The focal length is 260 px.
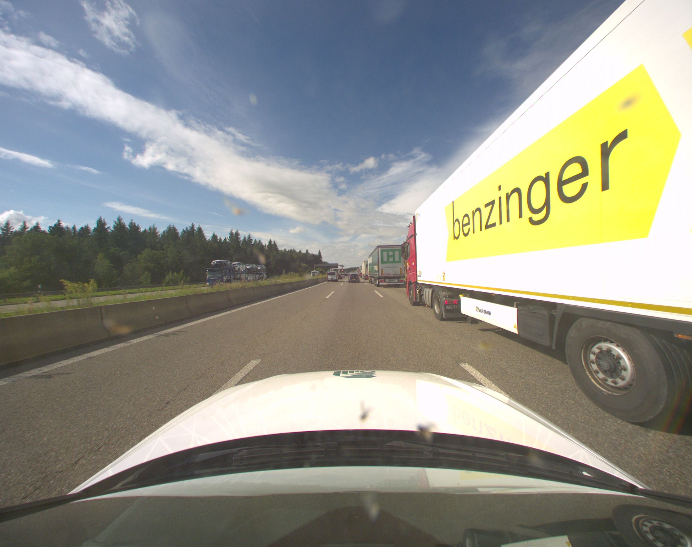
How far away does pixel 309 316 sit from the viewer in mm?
9366

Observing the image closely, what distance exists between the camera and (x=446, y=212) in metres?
7.05

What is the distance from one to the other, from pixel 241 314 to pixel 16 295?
77.6 feet

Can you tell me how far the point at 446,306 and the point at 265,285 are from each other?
51.8 ft

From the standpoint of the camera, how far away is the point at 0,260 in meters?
61.7

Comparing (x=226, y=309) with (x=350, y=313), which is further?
(x=226, y=309)

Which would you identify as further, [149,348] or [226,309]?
[226,309]

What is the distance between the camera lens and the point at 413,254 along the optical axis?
439 inches

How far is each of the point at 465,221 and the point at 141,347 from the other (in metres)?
7.69

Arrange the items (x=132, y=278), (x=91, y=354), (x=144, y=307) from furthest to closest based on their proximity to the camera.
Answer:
(x=132, y=278)
(x=144, y=307)
(x=91, y=354)

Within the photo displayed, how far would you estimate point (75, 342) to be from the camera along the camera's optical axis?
19.8ft

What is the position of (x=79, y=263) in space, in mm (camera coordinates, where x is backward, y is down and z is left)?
(-59347, -1940, 62172)

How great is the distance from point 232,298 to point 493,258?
524 inches

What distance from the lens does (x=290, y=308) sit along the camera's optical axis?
11.9m

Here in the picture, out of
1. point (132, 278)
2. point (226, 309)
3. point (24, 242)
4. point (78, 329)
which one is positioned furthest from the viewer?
point (132, 278)

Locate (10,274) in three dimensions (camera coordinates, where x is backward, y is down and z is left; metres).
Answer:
(-48.66, 0.58, 64.07)

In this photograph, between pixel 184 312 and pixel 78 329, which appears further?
pixel 184 312

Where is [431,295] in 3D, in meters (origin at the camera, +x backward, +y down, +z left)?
(-9.06, 0.81, -2.81)

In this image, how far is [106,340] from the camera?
6.56 meters

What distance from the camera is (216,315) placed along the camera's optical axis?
10172 millimetres

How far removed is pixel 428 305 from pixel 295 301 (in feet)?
26.2

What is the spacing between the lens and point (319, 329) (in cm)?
710

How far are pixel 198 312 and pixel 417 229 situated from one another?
959 centimetres
